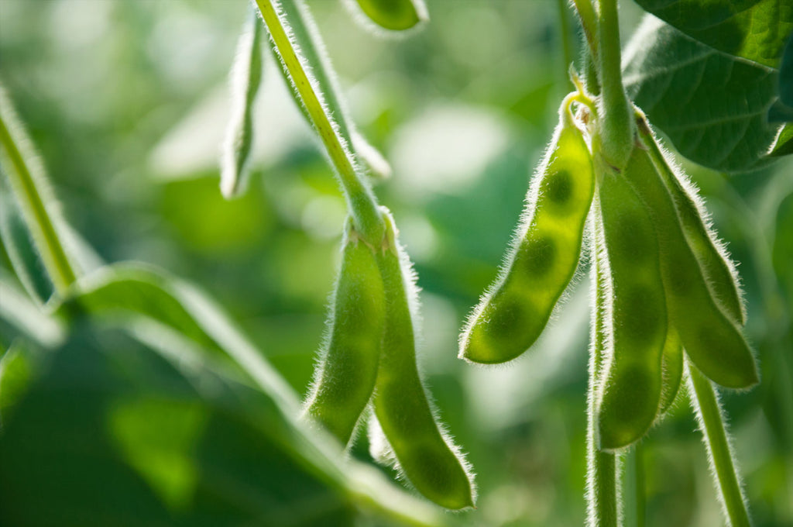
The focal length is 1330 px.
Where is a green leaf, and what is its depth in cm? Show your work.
Location: (701, 98)
Endpoints: (631, 40), (767, 160)
Apparent size = √((767 - 631)² + (160 - 40)²) = 181 px
Actual size ≈ 3.4 cm
Distance from the camera = focal length × actual size / apparent size = 1330 × 3.4 / 181 = 25.0 cm
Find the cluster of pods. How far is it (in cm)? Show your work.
Location: (631, 277)
Endpoints: (561, 106), (672, 398)
Apparent size = √((672 - 561)² + (398 - 106)²) = 312 px
Actual size ≈ 5.2 cm
Distance from the camera = focal length × actual size / apparent size = 1330 × 5.2 / 312 = 22.2 cm
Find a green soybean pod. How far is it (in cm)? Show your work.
Location: (411, 397)
Endpoints: (386, 213), (440, 504)
Apparent size = √((440 - 386)² + (504 - 213)²) = 296 px
Actual size ≈ 5.1 cm
Distance from the camera = focal length × actual size / apparent size = 1330 × 5.1 / 296 = 22.9 cm
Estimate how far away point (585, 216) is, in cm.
22.4
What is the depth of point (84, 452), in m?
0.204
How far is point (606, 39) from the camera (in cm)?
21.4
